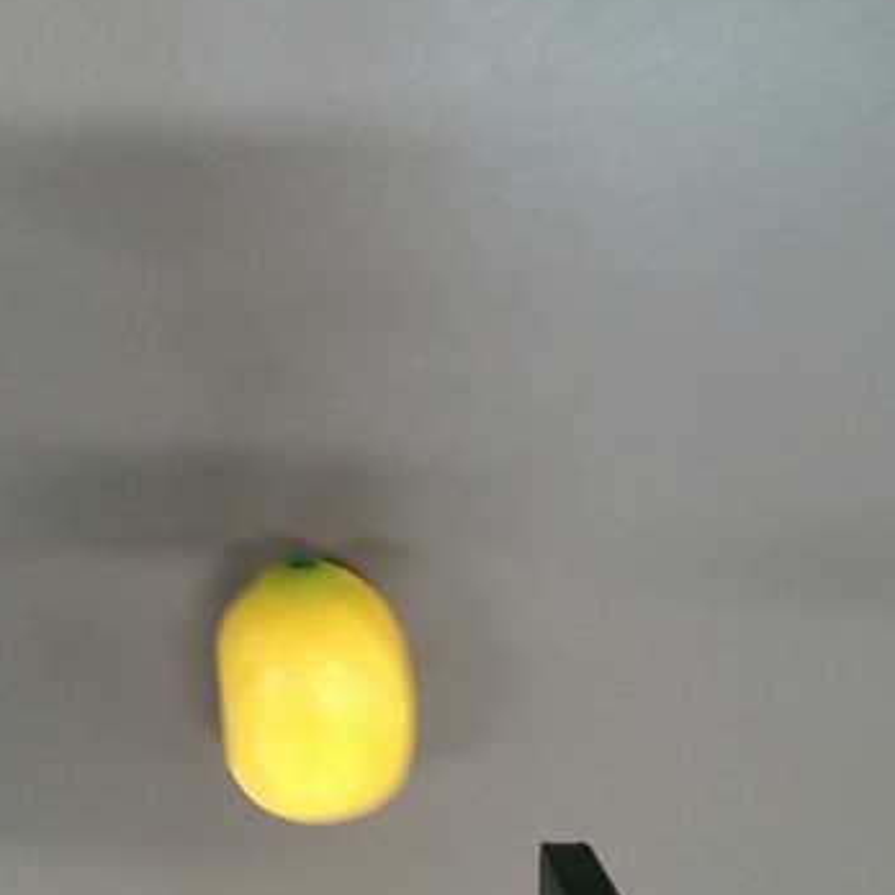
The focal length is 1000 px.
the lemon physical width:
6.2 cm
